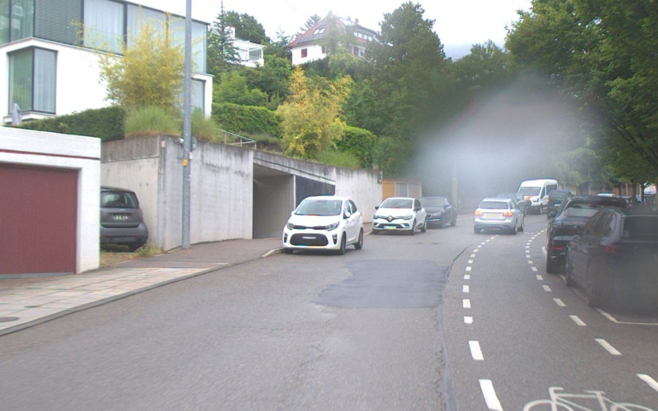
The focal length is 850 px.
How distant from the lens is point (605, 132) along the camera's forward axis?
25.6m

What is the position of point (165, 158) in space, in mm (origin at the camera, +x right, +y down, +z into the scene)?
(-4117, -1145, 21818)

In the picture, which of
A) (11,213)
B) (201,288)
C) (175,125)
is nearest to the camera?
(201,288)

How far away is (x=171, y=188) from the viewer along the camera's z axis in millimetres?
21923

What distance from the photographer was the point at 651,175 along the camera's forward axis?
870 inches

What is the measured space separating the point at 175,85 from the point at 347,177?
1588 cm

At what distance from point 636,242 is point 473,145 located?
5914 centimetres

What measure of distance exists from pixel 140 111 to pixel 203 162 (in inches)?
135

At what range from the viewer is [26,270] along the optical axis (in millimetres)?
17037

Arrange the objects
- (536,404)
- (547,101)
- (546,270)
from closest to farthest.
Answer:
(536,404), (546,270), (547,101)

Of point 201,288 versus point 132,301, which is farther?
point 201,288

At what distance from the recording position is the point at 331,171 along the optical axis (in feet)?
124

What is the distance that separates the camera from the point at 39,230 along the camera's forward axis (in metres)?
17.3

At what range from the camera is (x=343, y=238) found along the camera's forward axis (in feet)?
73.2

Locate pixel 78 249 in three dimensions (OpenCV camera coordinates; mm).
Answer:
(-5143, 861, 17929)

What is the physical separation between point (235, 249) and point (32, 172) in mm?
6729

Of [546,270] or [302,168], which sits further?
[302,168]

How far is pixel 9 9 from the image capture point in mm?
39685

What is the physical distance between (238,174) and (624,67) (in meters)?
12.8

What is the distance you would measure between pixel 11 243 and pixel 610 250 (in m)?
11.2

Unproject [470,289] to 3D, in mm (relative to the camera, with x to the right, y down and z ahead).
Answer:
(2472, 1400, 14723)

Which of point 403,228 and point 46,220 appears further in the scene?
point 403,228

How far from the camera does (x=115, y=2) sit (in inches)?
1608
